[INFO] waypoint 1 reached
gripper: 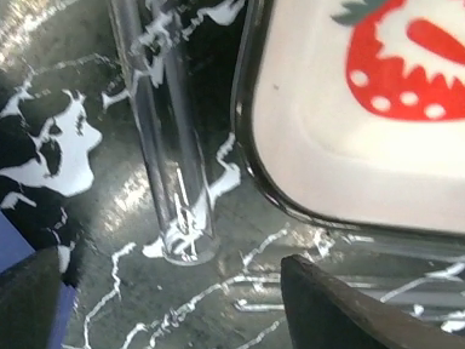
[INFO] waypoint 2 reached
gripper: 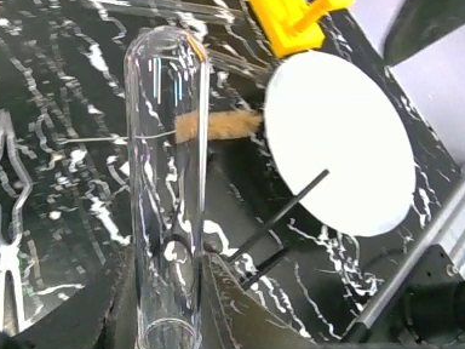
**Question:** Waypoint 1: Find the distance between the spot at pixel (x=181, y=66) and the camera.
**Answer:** 6.1 inches

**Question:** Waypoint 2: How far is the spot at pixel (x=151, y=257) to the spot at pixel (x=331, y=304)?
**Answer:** 15.4 inches

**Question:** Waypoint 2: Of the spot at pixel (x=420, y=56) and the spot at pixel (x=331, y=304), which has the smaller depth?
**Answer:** the spot at pixel (x=331, y=304)

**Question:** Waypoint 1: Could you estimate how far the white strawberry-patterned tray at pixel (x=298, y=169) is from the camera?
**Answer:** 6.3 inches

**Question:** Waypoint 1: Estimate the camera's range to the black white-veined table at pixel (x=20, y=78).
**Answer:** 6.0 inches

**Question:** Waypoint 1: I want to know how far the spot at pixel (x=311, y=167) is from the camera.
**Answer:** 6.4 inches

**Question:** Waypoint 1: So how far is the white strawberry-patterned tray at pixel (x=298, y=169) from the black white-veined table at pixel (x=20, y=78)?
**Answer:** 3.8 inches

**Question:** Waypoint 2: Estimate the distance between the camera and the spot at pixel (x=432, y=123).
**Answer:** 30.1 inches

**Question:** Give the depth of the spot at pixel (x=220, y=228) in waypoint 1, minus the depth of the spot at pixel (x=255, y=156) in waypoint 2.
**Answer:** -12.2 inches

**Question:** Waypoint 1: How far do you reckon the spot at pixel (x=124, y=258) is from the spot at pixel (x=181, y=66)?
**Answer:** 3.2 inches

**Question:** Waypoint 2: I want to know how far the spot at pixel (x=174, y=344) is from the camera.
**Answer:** 5.2 inches

